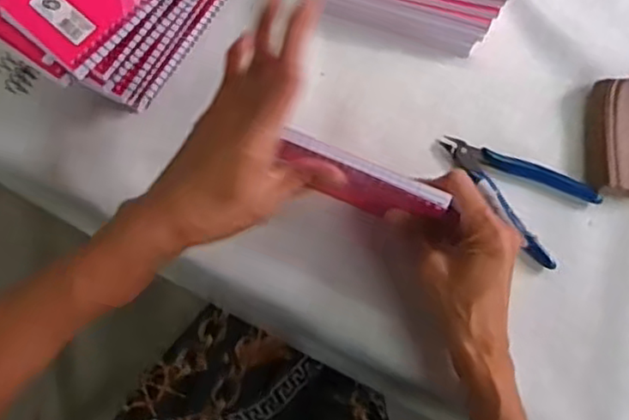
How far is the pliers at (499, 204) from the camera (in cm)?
47.9
